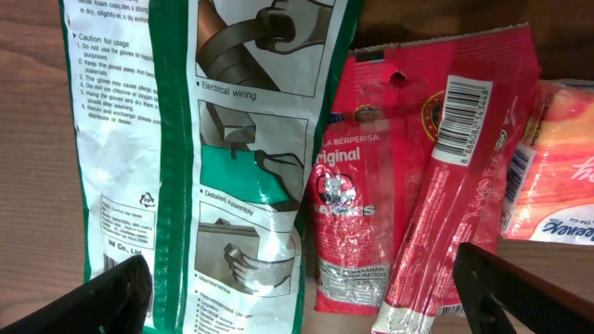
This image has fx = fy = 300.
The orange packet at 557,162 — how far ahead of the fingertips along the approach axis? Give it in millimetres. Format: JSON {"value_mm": 45}
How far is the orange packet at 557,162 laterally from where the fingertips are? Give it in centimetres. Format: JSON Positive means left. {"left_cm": -11.2}
